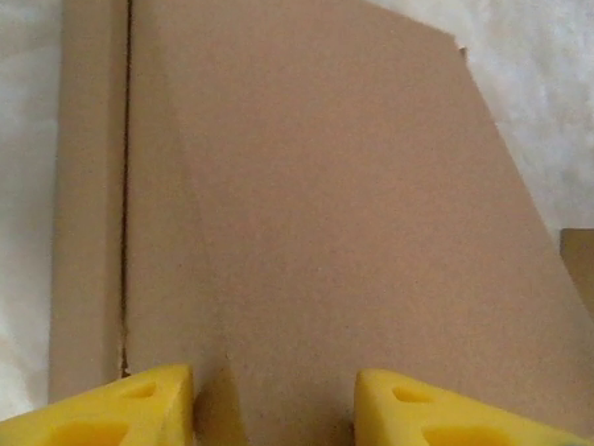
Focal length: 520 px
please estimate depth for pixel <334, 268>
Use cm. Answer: 12.0
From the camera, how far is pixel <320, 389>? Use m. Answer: 0.102
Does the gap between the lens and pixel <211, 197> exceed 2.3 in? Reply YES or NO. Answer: YES
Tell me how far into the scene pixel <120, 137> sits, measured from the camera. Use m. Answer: 0.131
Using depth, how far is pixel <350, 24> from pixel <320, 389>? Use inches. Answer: 4.9
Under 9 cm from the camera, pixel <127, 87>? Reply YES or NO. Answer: NO
